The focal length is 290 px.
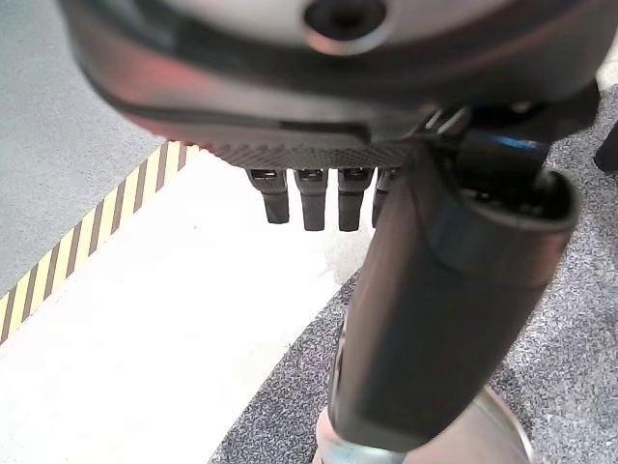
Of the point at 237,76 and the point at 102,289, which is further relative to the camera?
the point at 102,289

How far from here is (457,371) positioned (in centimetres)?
7.7

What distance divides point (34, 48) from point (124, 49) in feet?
3.987

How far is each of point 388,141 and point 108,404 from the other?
701 mm

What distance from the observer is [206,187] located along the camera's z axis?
2.027ft

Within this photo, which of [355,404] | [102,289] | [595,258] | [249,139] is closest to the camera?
[249,139]

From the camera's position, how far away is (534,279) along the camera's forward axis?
2.37 inches

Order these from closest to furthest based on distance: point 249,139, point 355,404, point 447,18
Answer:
1. point 447,18
2. point 249,139
3. point 355,404

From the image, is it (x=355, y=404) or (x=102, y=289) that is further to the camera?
(x=102, y=289)

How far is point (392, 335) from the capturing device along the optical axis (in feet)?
0.254

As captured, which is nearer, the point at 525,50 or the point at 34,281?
the point at 525,50

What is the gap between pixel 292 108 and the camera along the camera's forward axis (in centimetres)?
5.6

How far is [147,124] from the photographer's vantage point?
0.062m

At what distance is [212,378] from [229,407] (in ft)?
0.188

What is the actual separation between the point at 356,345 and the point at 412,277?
3.4cm

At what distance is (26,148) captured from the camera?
754mm

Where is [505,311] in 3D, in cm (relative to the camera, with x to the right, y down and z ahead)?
(3.9, 1.5, 6.5)

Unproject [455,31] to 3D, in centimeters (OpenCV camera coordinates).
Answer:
(2.0, -3.4, 4.6)

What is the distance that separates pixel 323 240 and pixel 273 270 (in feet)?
0.365

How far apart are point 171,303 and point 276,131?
0.604 metres

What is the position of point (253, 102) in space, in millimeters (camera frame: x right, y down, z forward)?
(-14, -27, 55)

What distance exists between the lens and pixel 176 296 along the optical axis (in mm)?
575

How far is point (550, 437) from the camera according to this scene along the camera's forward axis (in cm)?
42.2
